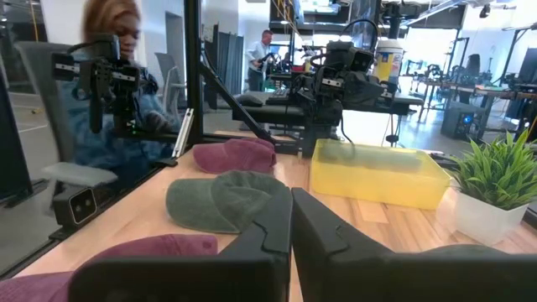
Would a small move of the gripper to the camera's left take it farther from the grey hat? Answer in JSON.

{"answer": "no"}

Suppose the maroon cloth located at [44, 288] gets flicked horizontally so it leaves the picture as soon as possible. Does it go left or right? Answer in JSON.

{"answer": "left"}

